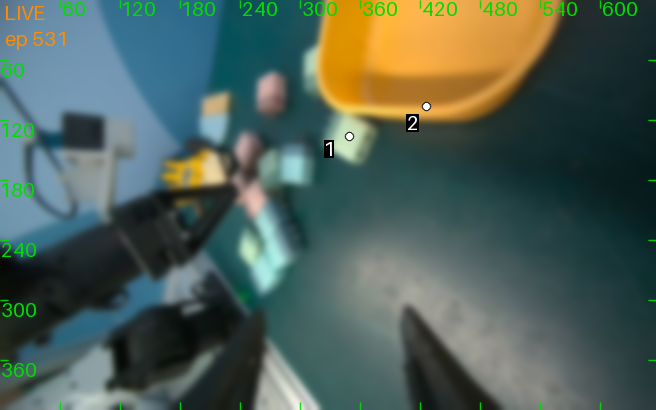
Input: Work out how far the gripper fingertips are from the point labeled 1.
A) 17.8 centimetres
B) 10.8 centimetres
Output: A) 17.8 centimetres
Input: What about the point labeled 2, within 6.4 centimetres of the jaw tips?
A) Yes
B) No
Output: B) No
